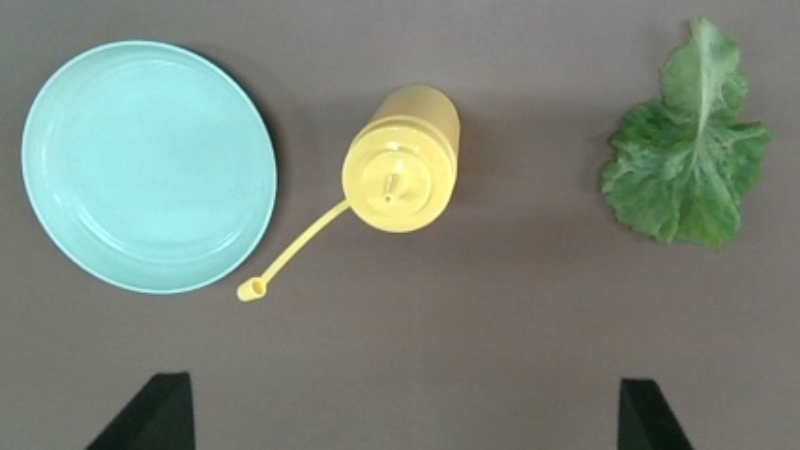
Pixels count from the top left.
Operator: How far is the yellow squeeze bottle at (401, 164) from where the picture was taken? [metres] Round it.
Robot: 0.39 metres from the camera.
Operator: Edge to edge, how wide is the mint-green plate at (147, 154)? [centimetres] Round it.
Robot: Looks like 19 centimetres.
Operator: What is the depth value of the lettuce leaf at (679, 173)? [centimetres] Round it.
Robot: 54 centimetres, roughly.
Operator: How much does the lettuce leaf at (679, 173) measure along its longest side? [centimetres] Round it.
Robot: It comes to about 15 centimetres.
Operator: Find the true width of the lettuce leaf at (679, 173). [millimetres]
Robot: My estimate is 105 millimetres.
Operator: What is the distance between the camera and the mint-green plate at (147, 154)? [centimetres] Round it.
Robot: I'd say 57 centimetres.
